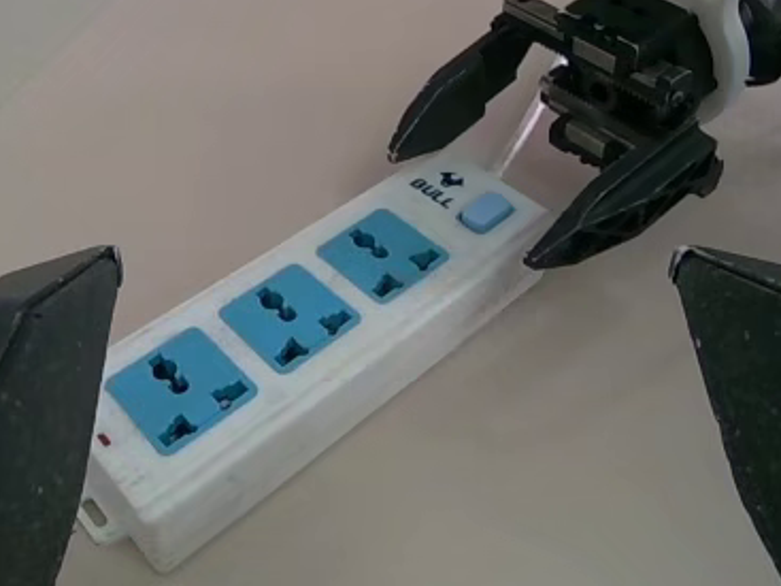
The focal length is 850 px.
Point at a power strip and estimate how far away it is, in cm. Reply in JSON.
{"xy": [233, 391], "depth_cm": 25.8}
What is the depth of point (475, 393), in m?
0.29
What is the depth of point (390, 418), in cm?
28.1
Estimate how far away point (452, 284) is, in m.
0.29
